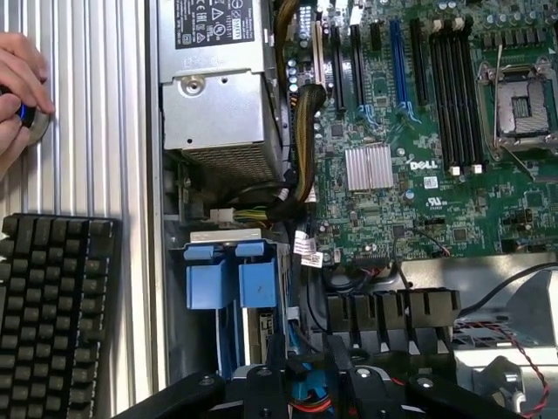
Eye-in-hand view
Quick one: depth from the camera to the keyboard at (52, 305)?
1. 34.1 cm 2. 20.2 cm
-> 1.
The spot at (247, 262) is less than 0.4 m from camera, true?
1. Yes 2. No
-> 1.
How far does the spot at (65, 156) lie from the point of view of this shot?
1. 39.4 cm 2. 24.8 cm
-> 1.
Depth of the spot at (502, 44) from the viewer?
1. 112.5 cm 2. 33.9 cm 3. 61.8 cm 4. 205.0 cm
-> 2.
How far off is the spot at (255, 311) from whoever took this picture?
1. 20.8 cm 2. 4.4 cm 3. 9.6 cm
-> 1.
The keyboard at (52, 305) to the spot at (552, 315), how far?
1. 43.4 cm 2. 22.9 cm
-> 1.
